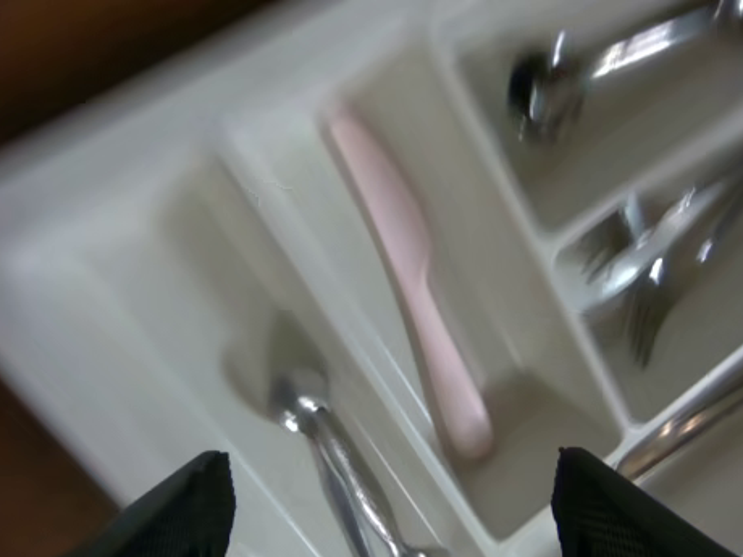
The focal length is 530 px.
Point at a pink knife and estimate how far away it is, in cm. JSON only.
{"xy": [390, 204], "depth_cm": 23.0}
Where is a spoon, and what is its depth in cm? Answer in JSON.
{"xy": [296, 402], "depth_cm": 23.5}
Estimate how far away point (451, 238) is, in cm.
23.5
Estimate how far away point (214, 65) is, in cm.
16.6
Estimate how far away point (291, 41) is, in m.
0.171
